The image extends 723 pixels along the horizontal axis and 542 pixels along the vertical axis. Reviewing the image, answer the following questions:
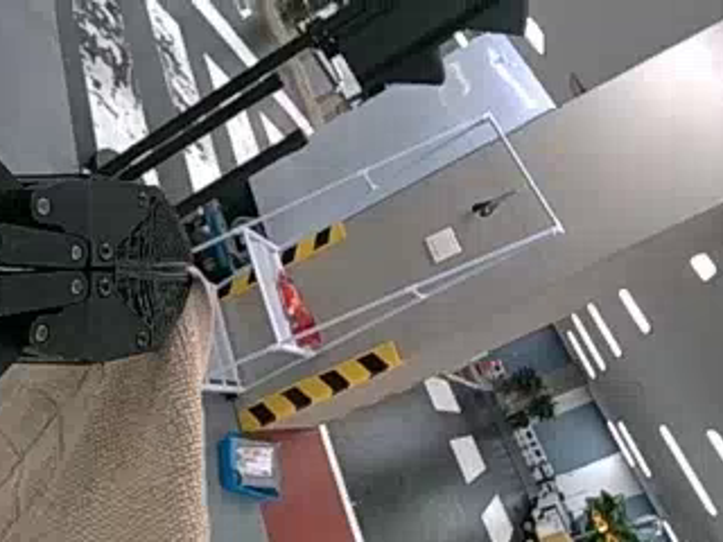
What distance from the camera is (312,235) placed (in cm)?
232.0

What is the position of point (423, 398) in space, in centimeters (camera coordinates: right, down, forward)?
(76.4, 157.5, 605.6)

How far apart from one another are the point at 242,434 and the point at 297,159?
1.361 metres

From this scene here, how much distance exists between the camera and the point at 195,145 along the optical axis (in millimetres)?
3254

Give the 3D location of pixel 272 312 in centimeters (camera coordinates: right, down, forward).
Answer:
(-34.7, 16.2, 189.8)

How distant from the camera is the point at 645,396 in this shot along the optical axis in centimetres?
742.7

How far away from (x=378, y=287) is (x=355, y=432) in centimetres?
173.2

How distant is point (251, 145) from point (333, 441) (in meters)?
2.744

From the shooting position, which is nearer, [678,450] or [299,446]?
[299,446]

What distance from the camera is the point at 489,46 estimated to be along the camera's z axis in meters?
2.433

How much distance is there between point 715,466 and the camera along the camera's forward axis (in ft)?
18.551

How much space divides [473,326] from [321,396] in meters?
0.713

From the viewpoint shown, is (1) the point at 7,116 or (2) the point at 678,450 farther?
(2) the point at 678,450

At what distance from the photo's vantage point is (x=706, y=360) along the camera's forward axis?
4.372 m

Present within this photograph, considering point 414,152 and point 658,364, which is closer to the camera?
point 414,152

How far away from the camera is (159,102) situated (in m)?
3.066

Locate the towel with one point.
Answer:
[100, 450]

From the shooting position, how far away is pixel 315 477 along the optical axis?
2.623m
